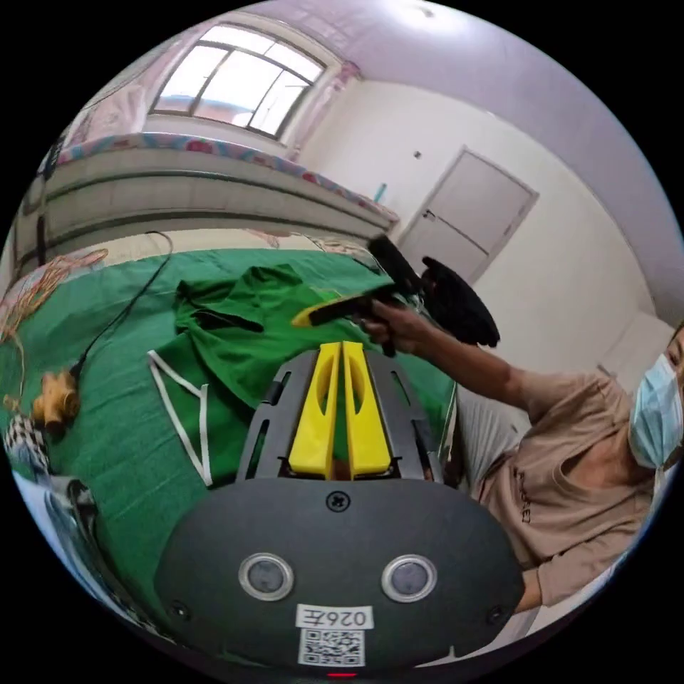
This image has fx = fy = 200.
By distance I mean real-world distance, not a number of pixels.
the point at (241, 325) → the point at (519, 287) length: 327 cm
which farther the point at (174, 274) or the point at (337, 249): the point at (337, 249)
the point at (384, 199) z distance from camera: 271 cm
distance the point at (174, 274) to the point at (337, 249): 98 cm
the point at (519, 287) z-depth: 212 cm
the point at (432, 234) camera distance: 258 cm
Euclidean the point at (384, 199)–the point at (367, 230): 87 cm
